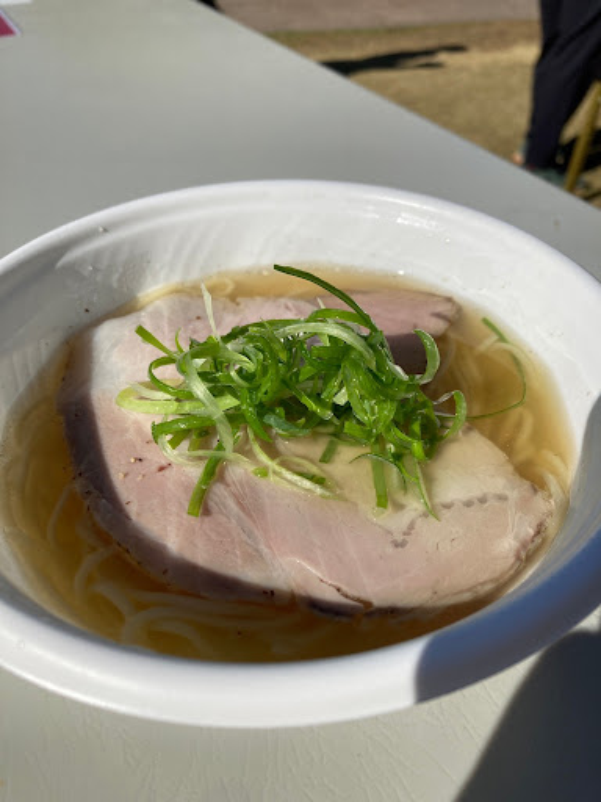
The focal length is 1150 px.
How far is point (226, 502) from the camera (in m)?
0.29
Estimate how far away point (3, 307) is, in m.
0.30
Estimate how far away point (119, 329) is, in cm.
33.7
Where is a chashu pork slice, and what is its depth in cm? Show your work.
Position in the image: (280, 516)
Opposite edges: (64, 422), (515, 567)
Apparent span = sqrt((515 - 64)^2 + (567 - 422)^2) = 474 px
Real span ≈ 12.0 cm
Depth = focal length * real span / apparent span = 1150 * 12.0 / 474 = 29.1 cm
